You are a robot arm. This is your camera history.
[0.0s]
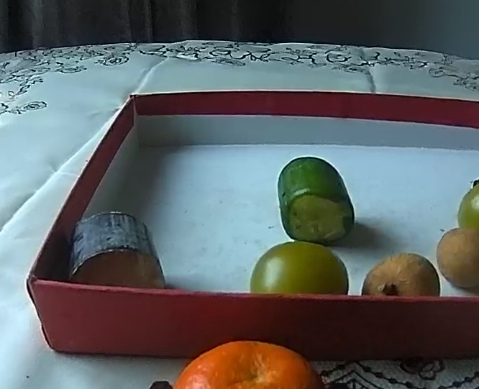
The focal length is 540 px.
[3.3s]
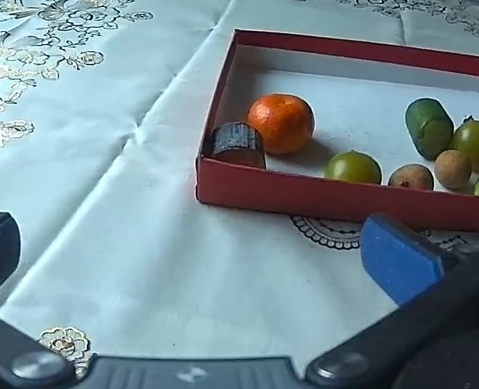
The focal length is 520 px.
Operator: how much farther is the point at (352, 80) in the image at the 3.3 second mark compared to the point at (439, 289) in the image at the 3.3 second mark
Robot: About 354 millimeters
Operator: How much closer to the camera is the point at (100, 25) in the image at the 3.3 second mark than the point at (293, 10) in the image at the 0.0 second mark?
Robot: 791 millimeters
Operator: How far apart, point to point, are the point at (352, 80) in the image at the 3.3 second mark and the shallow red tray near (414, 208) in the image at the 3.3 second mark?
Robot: About 181 millimeters
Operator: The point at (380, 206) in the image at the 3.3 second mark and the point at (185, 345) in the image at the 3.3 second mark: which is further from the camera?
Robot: The point at (380, 206) in the image at the 3.3 second mark
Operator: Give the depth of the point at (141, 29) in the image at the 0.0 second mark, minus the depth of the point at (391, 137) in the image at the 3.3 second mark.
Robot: 519 millimeters
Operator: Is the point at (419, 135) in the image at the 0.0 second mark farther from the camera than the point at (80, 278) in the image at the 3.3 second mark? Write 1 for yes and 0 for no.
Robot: 1
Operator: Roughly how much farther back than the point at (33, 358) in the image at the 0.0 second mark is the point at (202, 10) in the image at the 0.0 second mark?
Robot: About 959 millimeters
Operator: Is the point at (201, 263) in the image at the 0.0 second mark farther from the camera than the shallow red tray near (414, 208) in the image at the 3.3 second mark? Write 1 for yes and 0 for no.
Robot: 0
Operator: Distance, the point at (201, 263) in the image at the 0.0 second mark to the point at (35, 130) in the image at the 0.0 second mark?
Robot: About 219 millimeters
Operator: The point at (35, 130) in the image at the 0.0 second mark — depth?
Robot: About 383 millimeters
